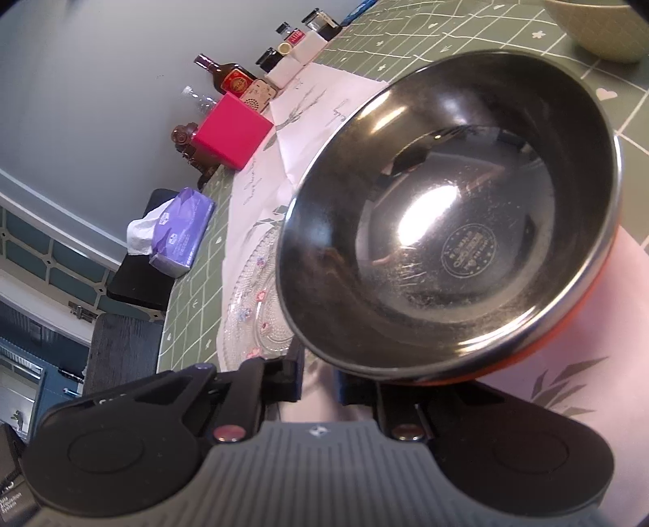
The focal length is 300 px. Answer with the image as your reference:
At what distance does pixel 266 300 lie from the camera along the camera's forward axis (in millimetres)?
258

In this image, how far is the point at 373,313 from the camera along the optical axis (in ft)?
0.338

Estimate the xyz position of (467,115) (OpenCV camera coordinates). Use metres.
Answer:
(0.056, -0.060, 0.095)

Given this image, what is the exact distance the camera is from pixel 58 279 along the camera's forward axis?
125.4cm

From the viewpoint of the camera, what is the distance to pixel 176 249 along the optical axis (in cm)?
50.0

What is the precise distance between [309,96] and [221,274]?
345mm

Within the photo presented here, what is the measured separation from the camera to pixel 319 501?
0.039 meters

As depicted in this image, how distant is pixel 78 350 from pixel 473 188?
84.80 inches

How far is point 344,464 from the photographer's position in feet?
0.156

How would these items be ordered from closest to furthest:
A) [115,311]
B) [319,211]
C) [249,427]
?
[249,427]
[319,211]
[115,311]

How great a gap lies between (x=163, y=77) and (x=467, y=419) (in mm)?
1009

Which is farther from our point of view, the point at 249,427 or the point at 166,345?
the point at 166,345

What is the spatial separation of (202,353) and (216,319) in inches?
1.68

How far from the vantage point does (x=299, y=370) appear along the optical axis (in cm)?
10.1

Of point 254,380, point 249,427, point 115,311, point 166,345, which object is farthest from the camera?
point 115,311

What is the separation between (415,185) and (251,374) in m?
0.094

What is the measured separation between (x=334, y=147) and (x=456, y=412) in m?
0.117

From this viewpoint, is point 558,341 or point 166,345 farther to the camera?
point 166,345

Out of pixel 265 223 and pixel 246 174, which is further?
pixel 246 174

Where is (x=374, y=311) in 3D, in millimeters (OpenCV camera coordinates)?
(19, 13, 104)

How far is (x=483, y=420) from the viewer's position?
0.056m

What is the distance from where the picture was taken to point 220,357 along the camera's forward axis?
279 millimetres

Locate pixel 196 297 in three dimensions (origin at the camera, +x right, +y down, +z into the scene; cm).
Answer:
(-17.6, 3.4, 40.9)
